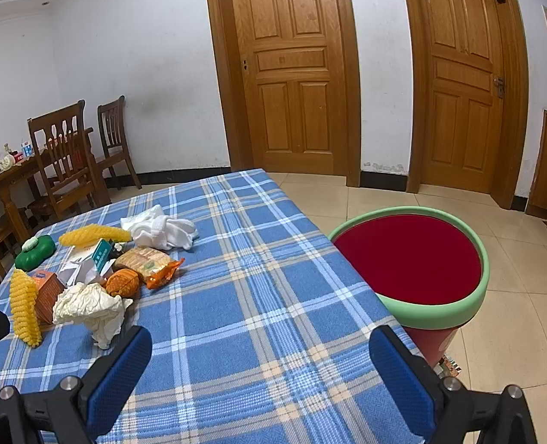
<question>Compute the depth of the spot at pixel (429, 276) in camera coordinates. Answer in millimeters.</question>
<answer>410mm</answer>
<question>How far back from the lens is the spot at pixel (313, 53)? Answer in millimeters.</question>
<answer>1625mm</answer>
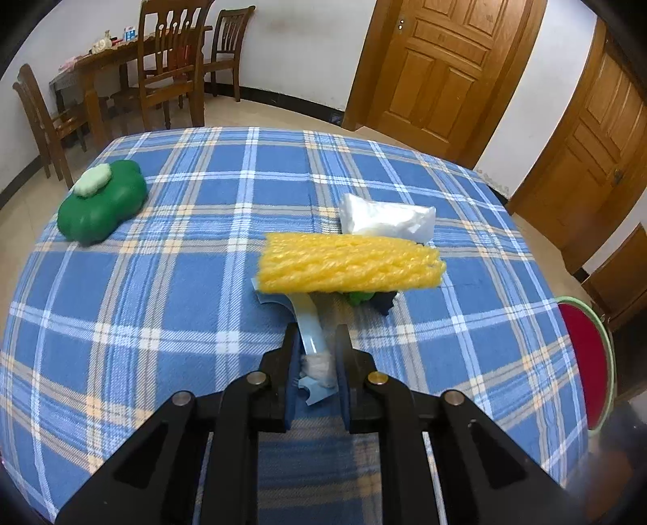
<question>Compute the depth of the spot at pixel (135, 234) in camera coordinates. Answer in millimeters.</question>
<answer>148mm</answer>
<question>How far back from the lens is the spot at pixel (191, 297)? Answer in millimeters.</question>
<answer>132mm</answer>
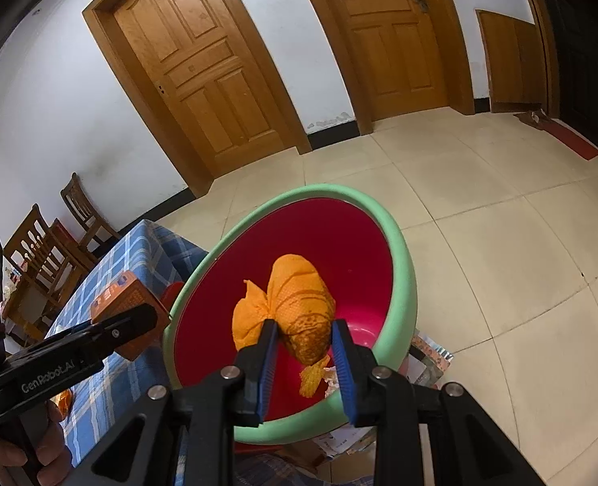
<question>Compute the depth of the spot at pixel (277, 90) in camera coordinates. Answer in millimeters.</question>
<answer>1342mm</answer>
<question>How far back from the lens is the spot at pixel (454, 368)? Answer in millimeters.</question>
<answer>482mm</answer>
